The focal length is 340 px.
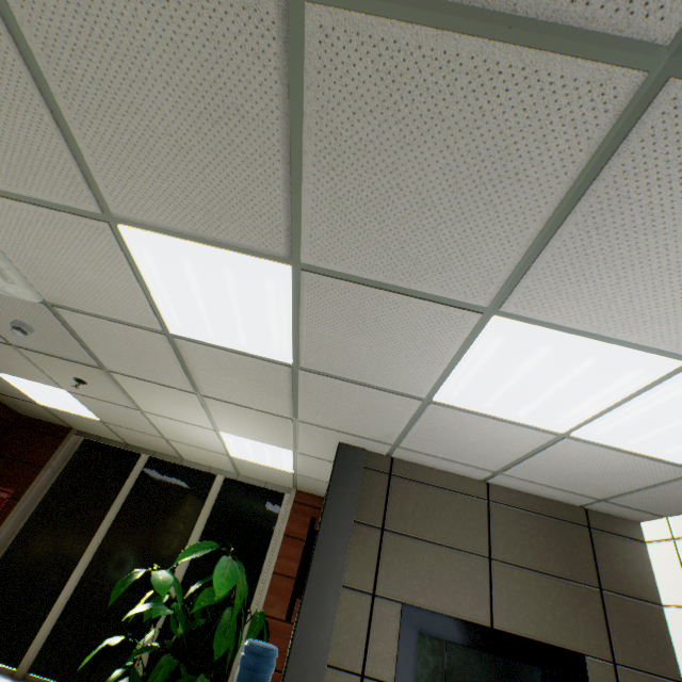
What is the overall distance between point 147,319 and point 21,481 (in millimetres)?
5251

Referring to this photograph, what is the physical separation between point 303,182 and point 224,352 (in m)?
1.61

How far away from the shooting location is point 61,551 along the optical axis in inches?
200

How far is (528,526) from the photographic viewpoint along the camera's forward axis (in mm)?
3293

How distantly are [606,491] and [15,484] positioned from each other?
7904mm

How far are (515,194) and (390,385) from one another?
1.50 m

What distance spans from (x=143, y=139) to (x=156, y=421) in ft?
13.0

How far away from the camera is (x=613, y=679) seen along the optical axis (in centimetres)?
271

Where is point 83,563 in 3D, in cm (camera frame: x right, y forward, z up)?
(-376, 499, -325)

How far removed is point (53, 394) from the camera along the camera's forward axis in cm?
457

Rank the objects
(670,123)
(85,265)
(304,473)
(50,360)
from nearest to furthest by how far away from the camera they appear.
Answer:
(670,123)
(85,265)
(50,360)
(304,473)

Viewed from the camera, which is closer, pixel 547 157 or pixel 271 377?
pixel 547 157

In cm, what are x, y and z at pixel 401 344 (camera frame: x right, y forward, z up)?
(36, 205, -2)

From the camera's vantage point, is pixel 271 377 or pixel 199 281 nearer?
pixel 199 281

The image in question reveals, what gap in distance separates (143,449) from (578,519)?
6282 mm

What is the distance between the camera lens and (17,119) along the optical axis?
1440 mm

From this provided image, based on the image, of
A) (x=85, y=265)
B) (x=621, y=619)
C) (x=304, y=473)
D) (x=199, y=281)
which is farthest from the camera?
(x=304, y=473)

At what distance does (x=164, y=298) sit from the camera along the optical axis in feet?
7.32

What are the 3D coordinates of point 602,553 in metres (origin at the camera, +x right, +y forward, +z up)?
(2.48, 3.23, -2.01)

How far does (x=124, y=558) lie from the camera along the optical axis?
16.8ft

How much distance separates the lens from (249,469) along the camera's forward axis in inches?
212

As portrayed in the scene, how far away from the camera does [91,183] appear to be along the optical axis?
1.64m
